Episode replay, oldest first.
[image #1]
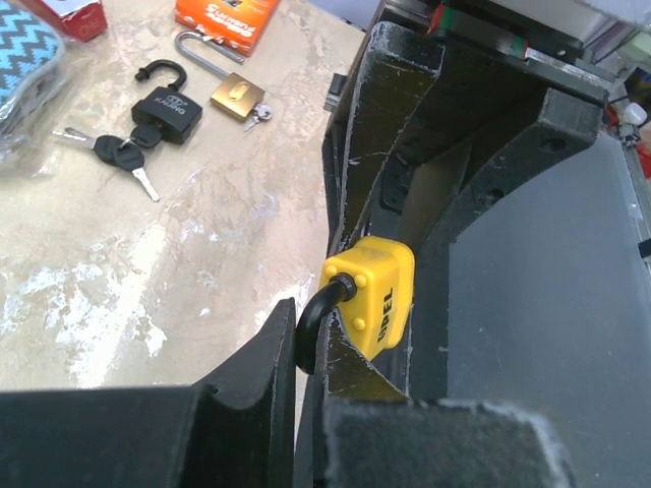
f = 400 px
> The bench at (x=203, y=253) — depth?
about 15.1 inches
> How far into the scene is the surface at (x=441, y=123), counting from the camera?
about 6.2 inches
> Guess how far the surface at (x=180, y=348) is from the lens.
about 13.4 inches
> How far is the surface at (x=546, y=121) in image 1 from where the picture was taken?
about 4.7 inches
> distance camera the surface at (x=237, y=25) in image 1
about 19.8 inches
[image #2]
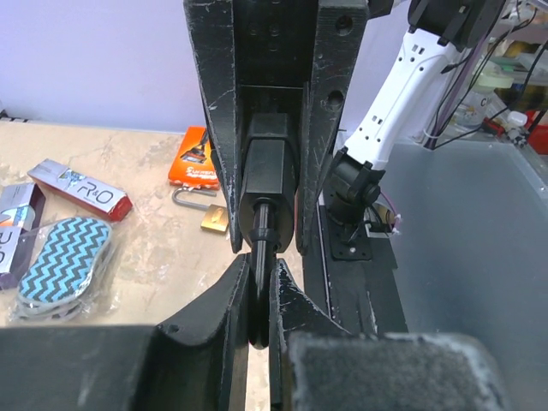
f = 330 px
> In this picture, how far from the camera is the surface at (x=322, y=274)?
about 21.9 inches
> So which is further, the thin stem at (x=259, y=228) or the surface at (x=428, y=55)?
the surface at (x=428, y=55)
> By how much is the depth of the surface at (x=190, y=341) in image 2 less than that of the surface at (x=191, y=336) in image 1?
11.2 inches
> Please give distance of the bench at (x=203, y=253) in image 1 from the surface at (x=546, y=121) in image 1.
about 12.9 inches
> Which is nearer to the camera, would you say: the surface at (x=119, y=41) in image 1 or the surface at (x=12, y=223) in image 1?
the surface at (x=12, y=223) in image 1
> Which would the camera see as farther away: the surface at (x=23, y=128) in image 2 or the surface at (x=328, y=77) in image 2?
the surface at (x=23, y=128) in image 2
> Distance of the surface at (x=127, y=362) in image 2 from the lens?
about 1.5 inches
